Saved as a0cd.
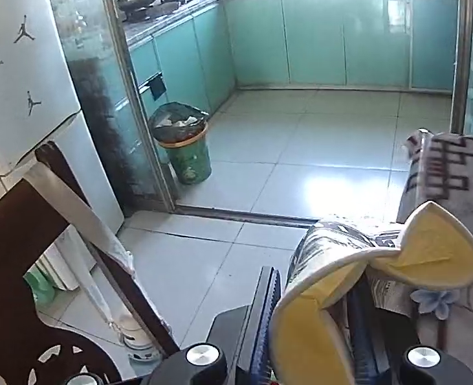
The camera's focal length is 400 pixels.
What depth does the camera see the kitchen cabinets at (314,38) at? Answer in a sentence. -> From the lens, the kitchen cabinets at (314,38) are about 2.49 m away.
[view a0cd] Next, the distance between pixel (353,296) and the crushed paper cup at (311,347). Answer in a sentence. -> The direct distance between pixel (353,296) and the crushed paper cup at (311,347) works out to 0.02 m.
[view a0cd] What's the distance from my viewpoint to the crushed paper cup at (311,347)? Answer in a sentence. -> The distance between the camera and the crushed paper cup at (311,347) comes out to 0.10 m.
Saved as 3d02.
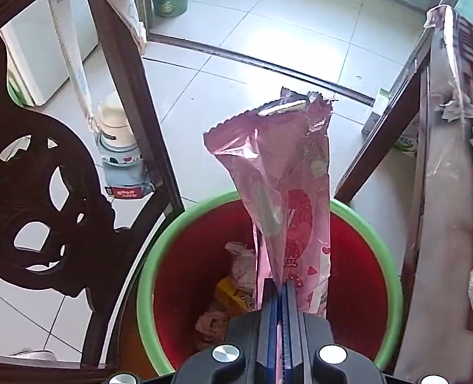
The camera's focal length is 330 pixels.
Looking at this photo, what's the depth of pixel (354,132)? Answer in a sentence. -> By my estimate, pixel (354,132) is 1.24 m from the camera.
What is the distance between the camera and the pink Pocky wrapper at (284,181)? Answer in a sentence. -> The scene depth at the pink Pocky wrapper at (284,181) is 0.12 m.
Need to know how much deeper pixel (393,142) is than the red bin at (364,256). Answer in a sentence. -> Relative to the camera, pixel (393,142) is deeper than the red bin at (364,256) by 0.45 m.
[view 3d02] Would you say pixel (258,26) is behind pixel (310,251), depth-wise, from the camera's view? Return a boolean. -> True
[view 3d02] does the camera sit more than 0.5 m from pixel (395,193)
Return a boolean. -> True
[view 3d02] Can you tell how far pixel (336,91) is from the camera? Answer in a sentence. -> By my estimate, pixel (336,91) is 1.36 m from the camera.
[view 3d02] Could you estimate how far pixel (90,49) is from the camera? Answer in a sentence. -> The distance from the camera to pixel (90,49) is 1.41 m.
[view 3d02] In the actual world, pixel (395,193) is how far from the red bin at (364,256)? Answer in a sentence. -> The segment joining pixel (395,193) and the red bin at (364,256) has a length of 0.92 m.
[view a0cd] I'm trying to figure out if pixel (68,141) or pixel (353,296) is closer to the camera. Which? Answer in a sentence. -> Comparing how far pixel (68,141) and pixel (353,296) are from the camera, the nearer is pixel (353,296).
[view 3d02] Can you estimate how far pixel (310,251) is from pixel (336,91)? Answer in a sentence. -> The straight-line distance between pixel (336,91) and pixel (310,251) is 1.37 m.
